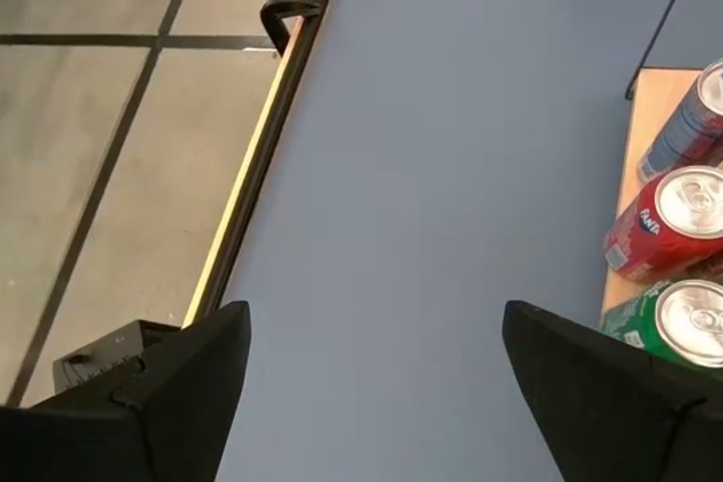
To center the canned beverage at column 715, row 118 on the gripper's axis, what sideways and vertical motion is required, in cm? The sideways and vertical offset from the gripper's axis to the canned beverage at column 715, row 118 is 26 cm to the right and 4 cm up.
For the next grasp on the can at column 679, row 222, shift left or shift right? right
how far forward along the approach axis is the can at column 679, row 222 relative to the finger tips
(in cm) 19 cm or so.
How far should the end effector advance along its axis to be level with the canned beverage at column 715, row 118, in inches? Close to 9 in.
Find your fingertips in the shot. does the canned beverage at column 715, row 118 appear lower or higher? The canned beverage at column 715, row 118 is higher in the shot.
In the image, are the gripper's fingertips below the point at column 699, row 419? No.
